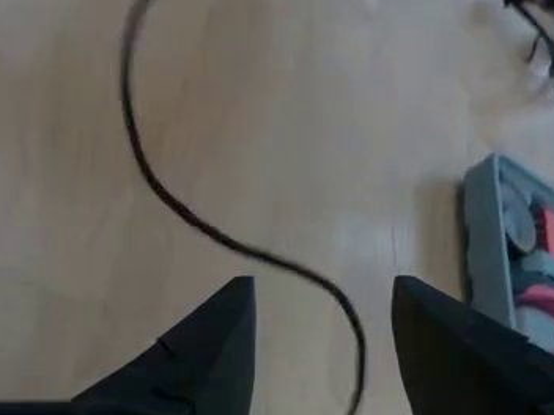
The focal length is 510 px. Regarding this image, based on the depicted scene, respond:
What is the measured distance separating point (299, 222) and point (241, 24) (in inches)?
3.31

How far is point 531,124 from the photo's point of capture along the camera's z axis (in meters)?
0.381

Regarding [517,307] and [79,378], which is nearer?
[79,378]

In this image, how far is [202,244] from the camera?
6.55 inches

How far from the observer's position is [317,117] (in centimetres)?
22.3

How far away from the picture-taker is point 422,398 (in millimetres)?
88

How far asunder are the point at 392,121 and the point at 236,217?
0.118 m

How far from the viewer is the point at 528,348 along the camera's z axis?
0.236 ft

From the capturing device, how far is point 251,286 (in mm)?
99

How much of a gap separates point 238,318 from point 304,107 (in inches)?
5.92

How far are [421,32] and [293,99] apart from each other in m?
0.136

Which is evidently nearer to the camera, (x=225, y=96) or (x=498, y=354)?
(x=498, y=354)

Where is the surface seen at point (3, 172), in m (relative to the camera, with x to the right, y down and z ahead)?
(-0.072, -0.009, 0.133)

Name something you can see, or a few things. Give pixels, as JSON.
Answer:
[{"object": "cord", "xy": [222, 239]}]

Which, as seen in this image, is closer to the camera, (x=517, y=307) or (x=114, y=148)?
(x=114, y=148)

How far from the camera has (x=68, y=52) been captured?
0.509ft

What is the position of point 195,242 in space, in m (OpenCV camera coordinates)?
(-0.026, 0.011, 0.165)

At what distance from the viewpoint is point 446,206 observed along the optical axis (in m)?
0.269
